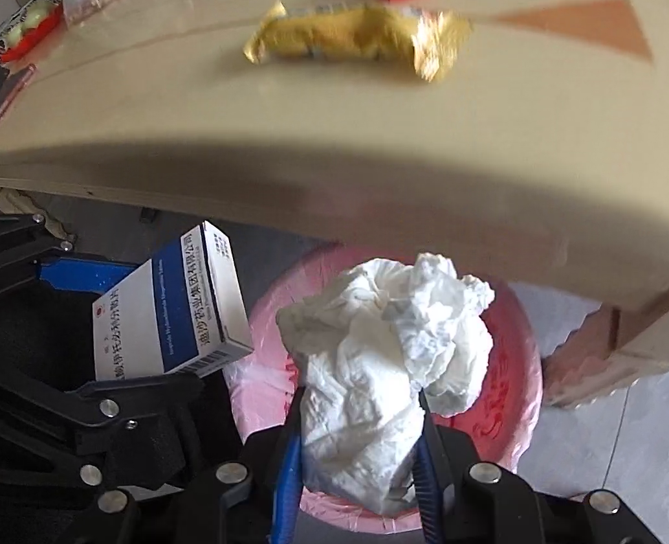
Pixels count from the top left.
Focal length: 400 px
Range to point column 350, row 255? Measure in inches. No need to be exact. -> 15 in
If I'm looking through this camera, how far away is point column 305, row 167? Measure in inches. No need to be exact. -> 7 in
At what distance from the camera does point column 578, row 522 appear? Measure in inches. No need to be exact. -> 2 in
